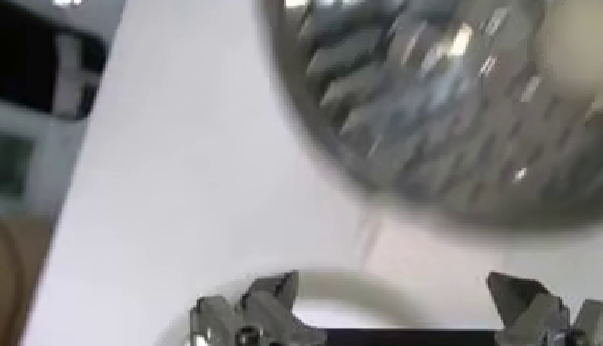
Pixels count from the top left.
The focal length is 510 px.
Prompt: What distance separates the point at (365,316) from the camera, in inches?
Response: It's 18.2 in away.

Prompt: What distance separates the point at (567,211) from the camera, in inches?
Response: It's 11.6 in away.

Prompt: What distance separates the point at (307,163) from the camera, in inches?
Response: It's 18.9 in away.

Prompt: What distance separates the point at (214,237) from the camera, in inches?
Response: It's 18.8 in away.

